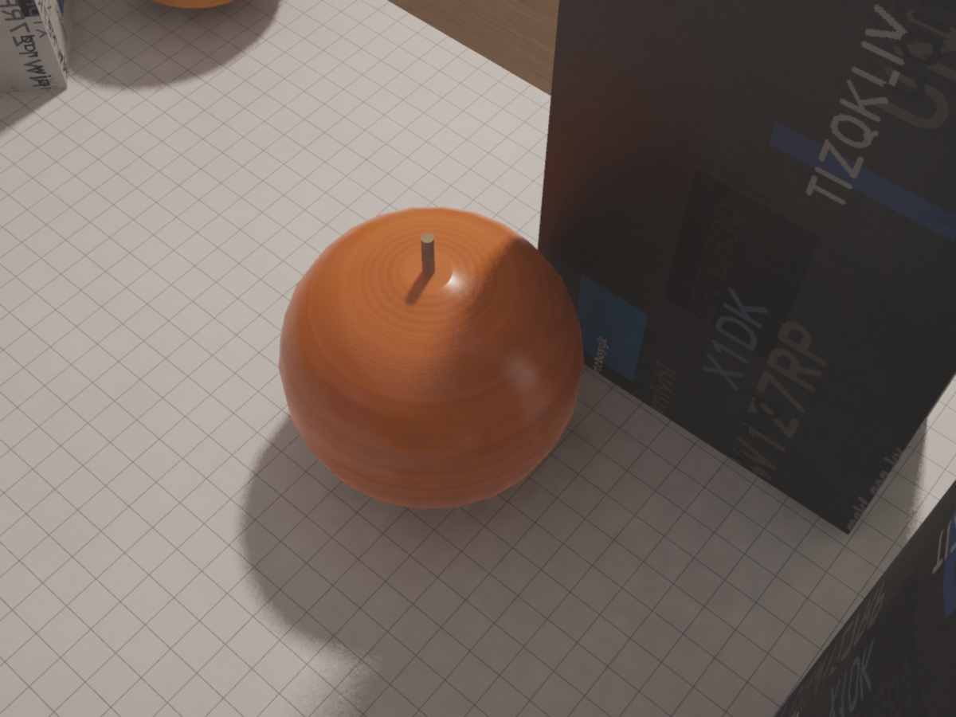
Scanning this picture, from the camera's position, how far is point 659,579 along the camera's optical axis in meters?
0.251

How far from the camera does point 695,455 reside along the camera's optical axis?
0.881 ft

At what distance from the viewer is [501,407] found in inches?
8.65

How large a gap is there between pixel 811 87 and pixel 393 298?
3.34 inches

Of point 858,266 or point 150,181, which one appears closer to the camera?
point 858,266

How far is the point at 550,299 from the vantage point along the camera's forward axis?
0.230 metres

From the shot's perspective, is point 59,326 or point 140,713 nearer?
point 140,713

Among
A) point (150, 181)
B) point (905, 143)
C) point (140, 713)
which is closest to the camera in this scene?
point (905, 143)

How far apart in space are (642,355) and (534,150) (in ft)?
0.282

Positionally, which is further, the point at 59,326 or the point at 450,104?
the point at 450,104

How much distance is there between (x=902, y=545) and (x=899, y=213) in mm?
100

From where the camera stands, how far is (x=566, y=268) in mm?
258

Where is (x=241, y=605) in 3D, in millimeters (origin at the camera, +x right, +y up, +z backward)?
(-51, -53, -247)

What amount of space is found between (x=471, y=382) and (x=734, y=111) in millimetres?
68

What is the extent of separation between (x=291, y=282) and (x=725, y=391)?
0.375 feet

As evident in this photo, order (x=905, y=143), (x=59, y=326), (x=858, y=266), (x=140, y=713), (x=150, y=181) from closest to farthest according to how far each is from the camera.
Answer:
(x=905, y=143) < (x=858, y=266) < (x=140, y=713) < (x=59, y=326) < (x=150, y=181)

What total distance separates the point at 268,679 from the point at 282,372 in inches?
2.51

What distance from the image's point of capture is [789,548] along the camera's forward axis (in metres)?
0.256

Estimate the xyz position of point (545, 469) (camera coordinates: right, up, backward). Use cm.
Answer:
(1.6, -2.6, -26.6)

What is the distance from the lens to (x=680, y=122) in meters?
0.204

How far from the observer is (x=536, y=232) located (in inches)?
12.02

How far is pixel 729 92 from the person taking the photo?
191 millimetres

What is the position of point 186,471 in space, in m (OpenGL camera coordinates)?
(-0.067, -0.026, -0.264)
